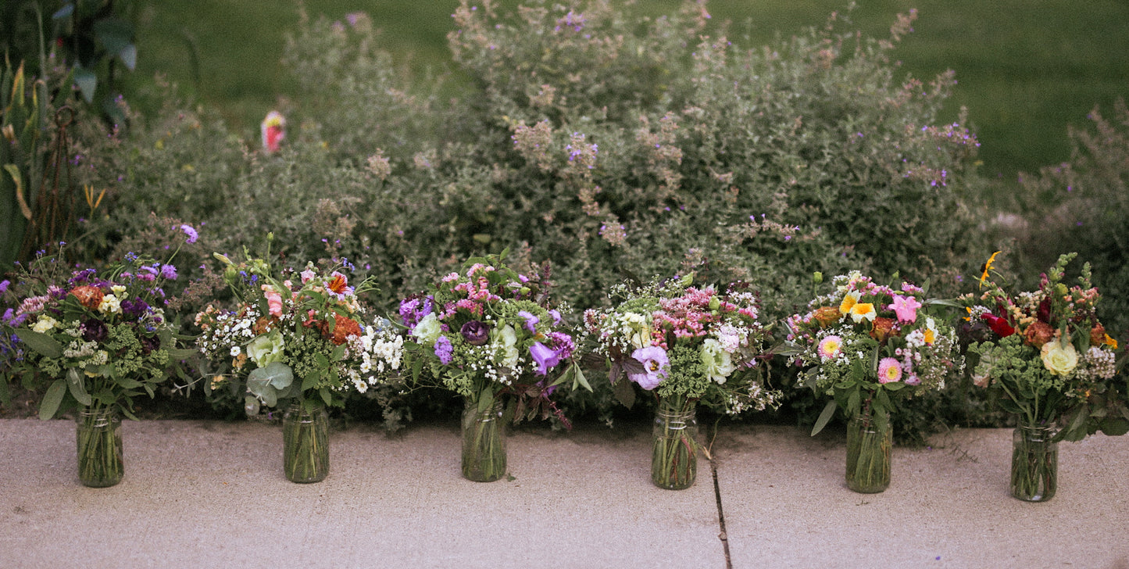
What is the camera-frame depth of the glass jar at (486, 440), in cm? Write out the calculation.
Edges: (477, 403), (476, 481)
Physical size across the view ≈ 25.9 cm
Apparent size = √((477 − 476)² + (481 − 403)²) = 78 px
Focal length ≈ 920 px
Depth = focal length × physical size / apparent size = 920 × 25.9 / 78 = 305.5 cm
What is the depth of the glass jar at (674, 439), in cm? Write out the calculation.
Edges: (672, 402), (671, 489)
Physical size across the view ≈ 28.2 cm
Apparent size = √((672 − 671)² + (489 − 402)²) = 87 px
Depth = focal length × physical size / apparent size = 920 × 28.2 / 87 = 298.2 cm
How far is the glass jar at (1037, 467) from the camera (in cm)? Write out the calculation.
Edges: (1035, 427), (1032, 501)
Physical size across the view ≈ 23.3 cm
Apparent size = √((1035 − 1032)² + (501 − 427)²) = 74 px
Depth = focal length × physical size / apparent size = 920 × 23.3 / 74 = 289.7 cm
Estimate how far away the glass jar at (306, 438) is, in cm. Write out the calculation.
Edges: (299, 405), (299, 482)
Physical size across the view ≈ 25.4 cm
Apparent size = 482 − 405 = 77 px
Depth = focal length × physical size / apparent size = 920 × 25.4 / 77 = 303.5 cm
